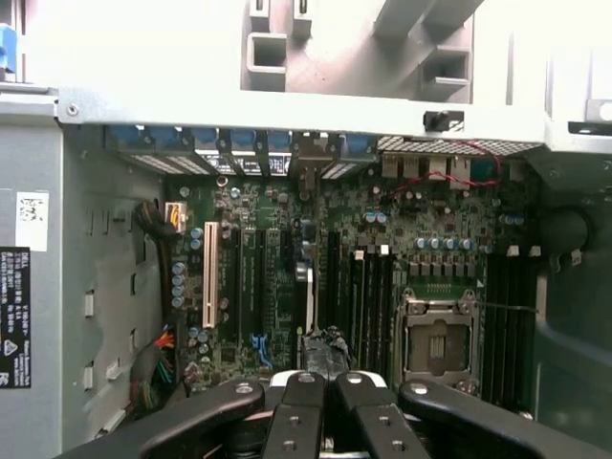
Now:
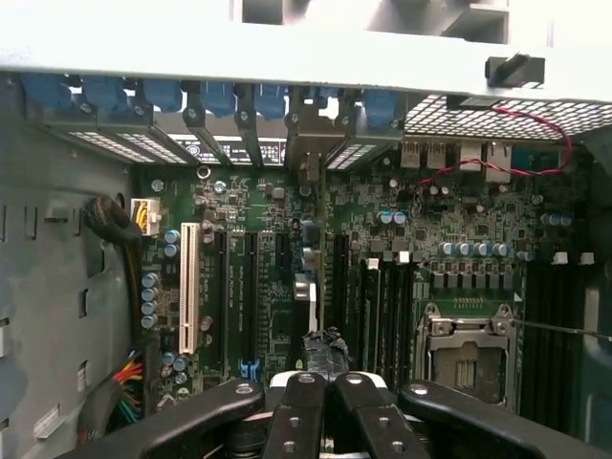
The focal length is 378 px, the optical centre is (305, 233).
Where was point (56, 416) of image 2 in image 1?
[117, 367]
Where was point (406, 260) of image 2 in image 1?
[386, 252]
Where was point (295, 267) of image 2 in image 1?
[296, 258]
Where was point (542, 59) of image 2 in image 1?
[462, 112]
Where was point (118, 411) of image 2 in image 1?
[157, 371]
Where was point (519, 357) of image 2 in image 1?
[482, 333]
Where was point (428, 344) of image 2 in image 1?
[405, 322]
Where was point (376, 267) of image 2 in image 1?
[361, 258]
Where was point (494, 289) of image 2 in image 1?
[460, 276]
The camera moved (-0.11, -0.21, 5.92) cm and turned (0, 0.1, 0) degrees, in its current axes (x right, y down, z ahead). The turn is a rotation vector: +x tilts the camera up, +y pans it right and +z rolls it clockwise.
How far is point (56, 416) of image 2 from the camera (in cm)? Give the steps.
Same point in image 1: (117, 367)
Lens distortion: small
Without the rotation = (117, 367) rotated by (0, -0.1, 0) degrees = (116, 367)
Shift in x = 116 - 56 = 60 px
Pixels from centre = 116 - 305 = -189 px
Depth = (focal length · move right - pixels from centre · move ahead) / shift = (378 · (-0.11) - (-189) · 5.92) / 60 = (-41.58 - (-1118.88)) / 60 = 1077.3 / 60 = 18.0 cm
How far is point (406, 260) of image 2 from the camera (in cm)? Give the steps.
Same point in image 1: (386, 252)
Lens distortion: small
Without the rotation = (386, 252) rotated by (0, -0.1, 0) degrees = (385, 252)
Shift in x = 385 - 406 = -21 px
Pixels from centre = 385 - 305 = 80 px
Depth = (focal length · move right - pixels from centre · move ahead) / shift = (378 · (-0.11) - 80 · 5.92) / (-21) = (-41.58 - 473.6) / (-21) = -515.18 / (-21) = 24.5 cm
